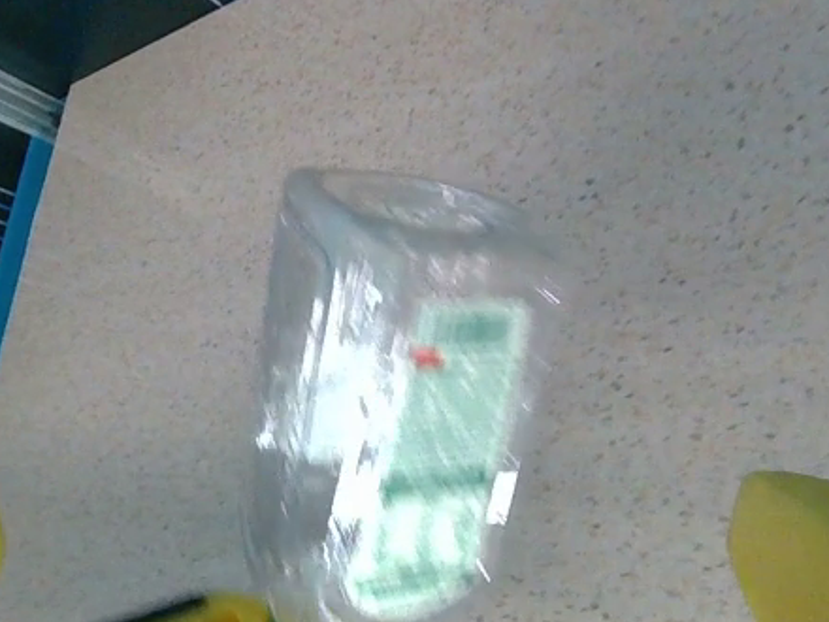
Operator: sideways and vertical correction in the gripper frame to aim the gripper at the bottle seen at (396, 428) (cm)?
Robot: It's 0.7 cm right and 2.8 cm down.
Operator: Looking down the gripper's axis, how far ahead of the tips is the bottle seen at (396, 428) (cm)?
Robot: 4.8 cm ahead.
